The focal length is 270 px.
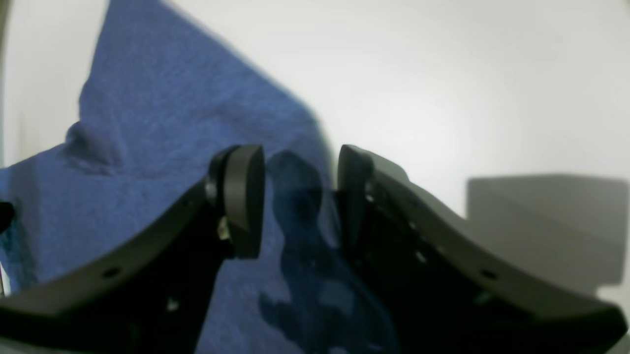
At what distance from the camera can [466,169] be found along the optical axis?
9.8 cm

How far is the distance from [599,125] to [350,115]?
0.081 metres

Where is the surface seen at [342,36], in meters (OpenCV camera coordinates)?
(0.011, -0.063, 0.120)

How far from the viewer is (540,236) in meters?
0.088

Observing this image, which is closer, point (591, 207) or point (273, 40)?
point (591, 207)

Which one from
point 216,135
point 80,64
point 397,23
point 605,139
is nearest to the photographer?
point 605,139

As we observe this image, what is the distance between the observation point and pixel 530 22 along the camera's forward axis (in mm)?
88

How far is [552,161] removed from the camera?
8.5 centimetres

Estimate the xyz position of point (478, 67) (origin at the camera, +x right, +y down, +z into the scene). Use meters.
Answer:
(0.057, -0.039, 0.094)

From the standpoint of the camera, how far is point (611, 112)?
0.078m

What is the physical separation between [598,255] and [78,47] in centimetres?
40.5

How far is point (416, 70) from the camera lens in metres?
0.105

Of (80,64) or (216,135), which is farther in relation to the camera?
(80,64)

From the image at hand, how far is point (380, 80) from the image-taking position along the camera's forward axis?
113 millimetres

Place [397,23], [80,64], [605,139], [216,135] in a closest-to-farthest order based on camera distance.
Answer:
[605,139] < [397,23] < [216,135] < [80,64]

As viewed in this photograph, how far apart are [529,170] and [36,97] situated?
48.4 cm

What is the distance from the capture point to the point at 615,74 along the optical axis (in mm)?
77

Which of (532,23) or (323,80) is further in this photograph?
(323,80)

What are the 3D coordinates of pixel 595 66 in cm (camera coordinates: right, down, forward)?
(8.3, -3.3, 7.9)

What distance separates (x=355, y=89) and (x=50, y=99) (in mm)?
372

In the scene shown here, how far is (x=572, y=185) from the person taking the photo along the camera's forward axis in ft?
0.274

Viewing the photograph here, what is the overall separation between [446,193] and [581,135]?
1.66 inches

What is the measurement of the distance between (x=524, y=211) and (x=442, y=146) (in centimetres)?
3.4
